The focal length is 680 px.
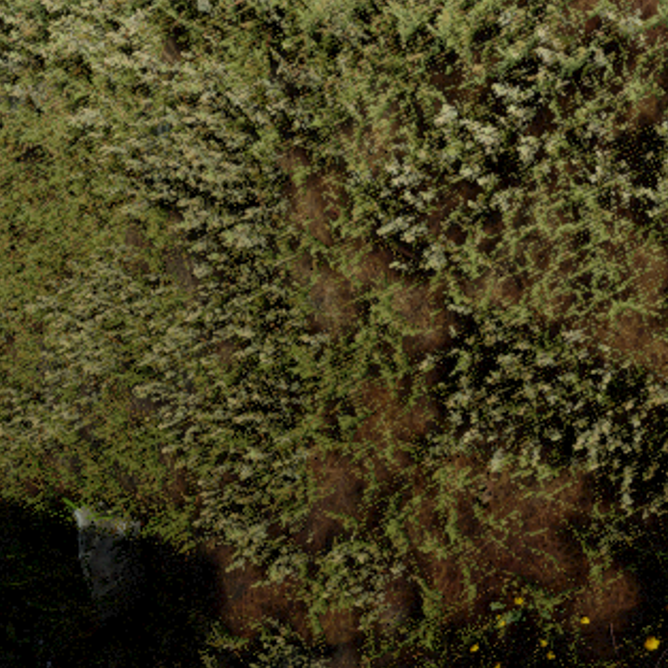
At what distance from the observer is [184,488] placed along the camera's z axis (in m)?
3.00

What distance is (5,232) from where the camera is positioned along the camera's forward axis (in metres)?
3.34

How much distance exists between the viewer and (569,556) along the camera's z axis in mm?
2228

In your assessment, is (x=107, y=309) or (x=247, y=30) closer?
(x=247, y=30)

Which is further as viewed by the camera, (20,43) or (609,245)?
(20,43)

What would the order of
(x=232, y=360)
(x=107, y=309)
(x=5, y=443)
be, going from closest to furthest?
(x=232, y=360) → (x=107, y=309) → (x=5, y=443)

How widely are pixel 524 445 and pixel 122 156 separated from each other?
1918mm

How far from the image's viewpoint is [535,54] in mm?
2211

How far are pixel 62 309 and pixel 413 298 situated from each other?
5.53 ft

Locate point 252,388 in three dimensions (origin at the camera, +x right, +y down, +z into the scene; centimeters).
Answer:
(-31, 23, 272)

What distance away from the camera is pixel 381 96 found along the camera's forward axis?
2457 mm

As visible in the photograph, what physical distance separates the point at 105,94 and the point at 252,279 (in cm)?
91

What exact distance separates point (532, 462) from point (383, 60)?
4.70ft

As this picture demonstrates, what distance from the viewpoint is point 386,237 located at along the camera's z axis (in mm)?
2299

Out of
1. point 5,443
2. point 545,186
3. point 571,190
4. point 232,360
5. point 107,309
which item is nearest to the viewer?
point 571,190

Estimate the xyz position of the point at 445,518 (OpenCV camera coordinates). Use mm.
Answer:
(417, 687, 2419)

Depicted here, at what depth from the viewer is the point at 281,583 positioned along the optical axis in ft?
8.73

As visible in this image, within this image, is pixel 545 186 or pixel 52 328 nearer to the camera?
pixel 545 186

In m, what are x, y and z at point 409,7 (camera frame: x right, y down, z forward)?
(0.25, -0.99, 2.29)

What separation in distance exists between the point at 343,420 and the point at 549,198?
1.08m

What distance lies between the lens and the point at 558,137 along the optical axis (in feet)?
7.17

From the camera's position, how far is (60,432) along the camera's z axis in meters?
3.25

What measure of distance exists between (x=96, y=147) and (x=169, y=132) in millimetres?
316
